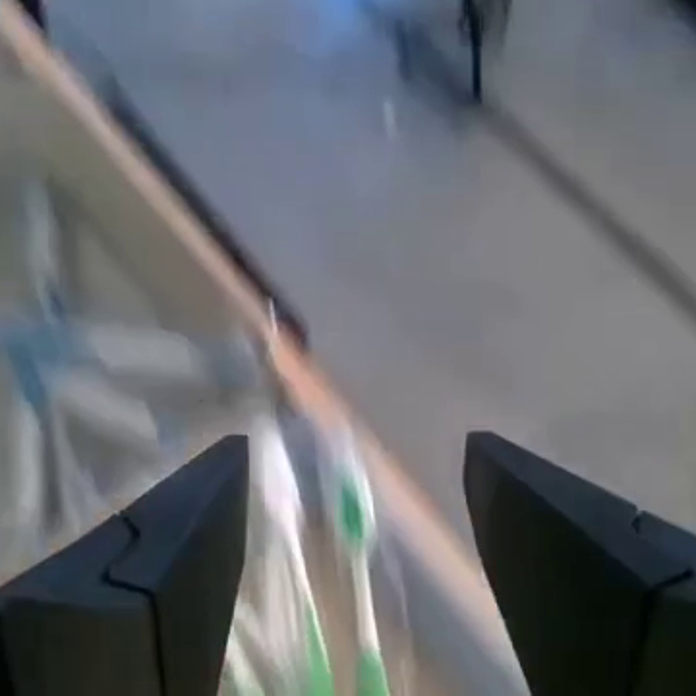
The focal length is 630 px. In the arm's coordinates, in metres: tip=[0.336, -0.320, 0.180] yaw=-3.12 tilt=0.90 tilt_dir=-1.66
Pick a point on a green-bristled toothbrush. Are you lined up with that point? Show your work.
Green-bristled toothbrush: pixel (354, 521)
Where the gripper would land if lowered vertically: (294, 570)
Gap right in the image ≈ 0.018 m
Gap up in the image ≈ 0.016 m
Image right, in the arm's axes = (cos(yaw), sin(yaw)) = (cos(-3.12), sin(-3.12)) = (-1.000, -0.022)
Image up, in the arm's axes = (-sin(yaw), cos(yaw)) = (0.022, -1.000)
Move = gap right * image right + gap up * image up = 0.018 * (-1.000, -0.022) + 0.016 * (0.022, -1.000) = (-0.018, -0.016) m
Goal = tip + move = (0.336, -0.320) + (-0.018, -0.016) = (0.318, -0.336) m
Distance to move = sqrt((-0.018)^2 + (-0.016)^2) = 0.024 m
Lined up (within 0.02 m)? 0.024 >= 0.02, so no
